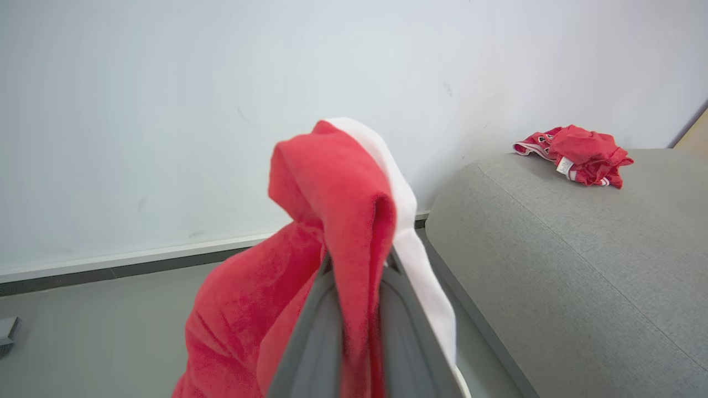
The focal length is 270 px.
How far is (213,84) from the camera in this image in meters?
0.43

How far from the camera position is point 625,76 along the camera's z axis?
2.491ft

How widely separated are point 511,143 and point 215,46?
77.6cm

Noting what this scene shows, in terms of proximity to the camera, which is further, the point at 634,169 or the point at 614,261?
the point at 634,169

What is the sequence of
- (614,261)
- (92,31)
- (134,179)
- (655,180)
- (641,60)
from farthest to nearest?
(641,60) > (655,180) > (134,179) > (614,261) > (92,31)

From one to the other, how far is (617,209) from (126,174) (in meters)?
0.87

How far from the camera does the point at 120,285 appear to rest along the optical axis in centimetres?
58.5

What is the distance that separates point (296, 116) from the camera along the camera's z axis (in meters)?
0.52

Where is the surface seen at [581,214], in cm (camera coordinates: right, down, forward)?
(38.7, 0.7, 44.8)

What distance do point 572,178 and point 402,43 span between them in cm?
41.2

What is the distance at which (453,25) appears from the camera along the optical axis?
0.51 meters

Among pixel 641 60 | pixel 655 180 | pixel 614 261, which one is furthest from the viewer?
pixel 641 60

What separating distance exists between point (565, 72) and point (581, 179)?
37.4 centimetres

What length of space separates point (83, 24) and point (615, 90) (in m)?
1.25

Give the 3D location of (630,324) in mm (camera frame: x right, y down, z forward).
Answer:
(369, 153, 340)

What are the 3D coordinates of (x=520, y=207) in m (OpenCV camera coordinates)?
(0.304, -0.006, 0.487)

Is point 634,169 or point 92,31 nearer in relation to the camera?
point 92,31

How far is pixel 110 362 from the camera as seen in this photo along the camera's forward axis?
0.47 meters

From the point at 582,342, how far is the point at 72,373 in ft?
2.77

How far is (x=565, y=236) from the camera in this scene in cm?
42.8

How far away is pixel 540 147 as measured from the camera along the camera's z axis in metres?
0.57

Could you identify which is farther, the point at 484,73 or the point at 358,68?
the point at 484,73

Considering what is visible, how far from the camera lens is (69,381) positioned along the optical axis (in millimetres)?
436
